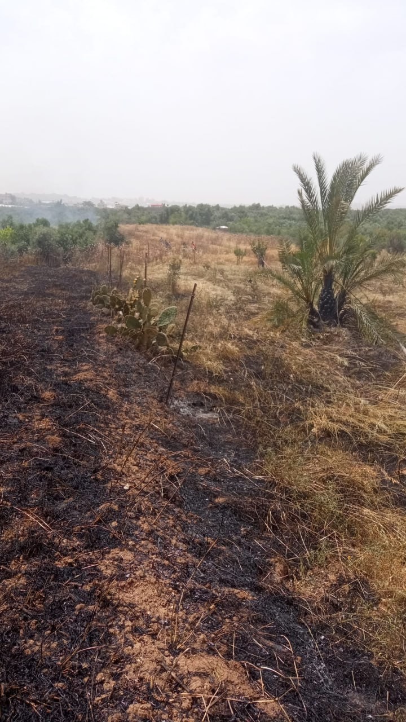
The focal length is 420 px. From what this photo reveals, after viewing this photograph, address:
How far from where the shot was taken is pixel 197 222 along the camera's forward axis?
107 feet

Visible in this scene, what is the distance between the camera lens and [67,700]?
165 centimetres

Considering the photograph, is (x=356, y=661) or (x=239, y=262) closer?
(x=356, y=661)

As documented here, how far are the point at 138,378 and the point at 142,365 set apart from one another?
0.40 metres

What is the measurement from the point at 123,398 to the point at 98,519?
178 centimetres

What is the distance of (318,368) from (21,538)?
4396 millimetres

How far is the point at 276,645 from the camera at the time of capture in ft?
6.73

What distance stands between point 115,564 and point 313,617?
110cm

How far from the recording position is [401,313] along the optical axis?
9047 millimetres

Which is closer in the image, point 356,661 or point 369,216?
point 356,661

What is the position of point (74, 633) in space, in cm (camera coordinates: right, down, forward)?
(-57, 122, 190)

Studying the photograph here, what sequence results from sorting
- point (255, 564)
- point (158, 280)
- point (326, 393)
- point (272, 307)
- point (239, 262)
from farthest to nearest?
point (239, 262)
point (158, 280)
point (272, 307)
point (326, 393)
point (255, 564)

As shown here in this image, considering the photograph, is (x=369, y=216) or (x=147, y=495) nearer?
(x=147, y=495)

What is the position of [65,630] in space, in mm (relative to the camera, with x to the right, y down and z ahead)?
(-621, 1213, 1908)

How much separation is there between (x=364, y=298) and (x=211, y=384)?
21.3 feet

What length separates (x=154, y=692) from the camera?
172cm

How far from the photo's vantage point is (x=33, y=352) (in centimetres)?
483

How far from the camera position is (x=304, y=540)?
2.85 meters

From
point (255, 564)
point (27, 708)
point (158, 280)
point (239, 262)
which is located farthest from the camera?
point (239, 262)

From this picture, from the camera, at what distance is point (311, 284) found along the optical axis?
7520mm

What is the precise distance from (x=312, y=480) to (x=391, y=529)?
0.64m

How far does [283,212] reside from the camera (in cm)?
4006

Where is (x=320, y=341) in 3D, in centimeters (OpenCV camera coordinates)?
(193, -32, 697)
